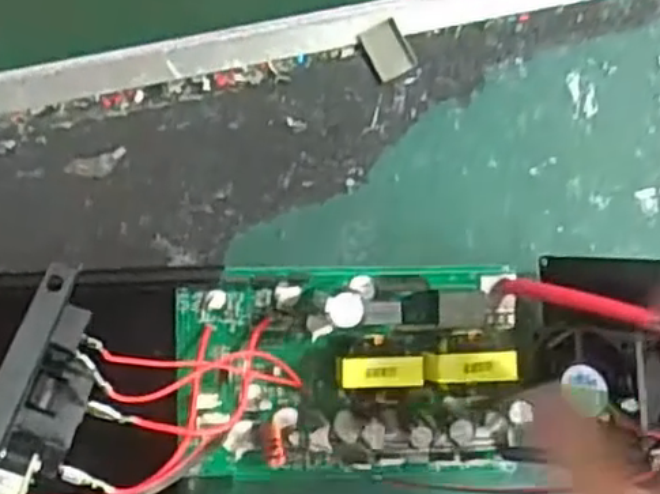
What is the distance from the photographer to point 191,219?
38.9cm

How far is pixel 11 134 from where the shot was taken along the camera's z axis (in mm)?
379

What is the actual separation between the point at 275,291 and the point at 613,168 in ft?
0.543

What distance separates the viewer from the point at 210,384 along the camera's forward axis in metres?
0.382

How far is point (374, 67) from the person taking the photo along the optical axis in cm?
39.2

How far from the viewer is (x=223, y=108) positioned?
1.275 ft

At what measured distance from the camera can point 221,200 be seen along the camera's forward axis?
1.277 ft

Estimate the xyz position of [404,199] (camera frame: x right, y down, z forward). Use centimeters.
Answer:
(3.4, -2.2, 39.8)

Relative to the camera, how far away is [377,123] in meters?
0.394

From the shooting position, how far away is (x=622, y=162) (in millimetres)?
405

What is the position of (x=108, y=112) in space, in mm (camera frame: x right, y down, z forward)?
(-99, -60, 384)

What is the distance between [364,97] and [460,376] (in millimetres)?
131

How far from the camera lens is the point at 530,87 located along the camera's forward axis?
0.401 metres

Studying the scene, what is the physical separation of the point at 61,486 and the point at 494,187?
0.747ft

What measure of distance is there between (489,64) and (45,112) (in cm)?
20.1

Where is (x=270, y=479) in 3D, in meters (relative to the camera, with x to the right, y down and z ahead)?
(-0.027, 0.107, 0.391)

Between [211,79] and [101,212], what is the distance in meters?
0.078

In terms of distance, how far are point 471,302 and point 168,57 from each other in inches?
6.82
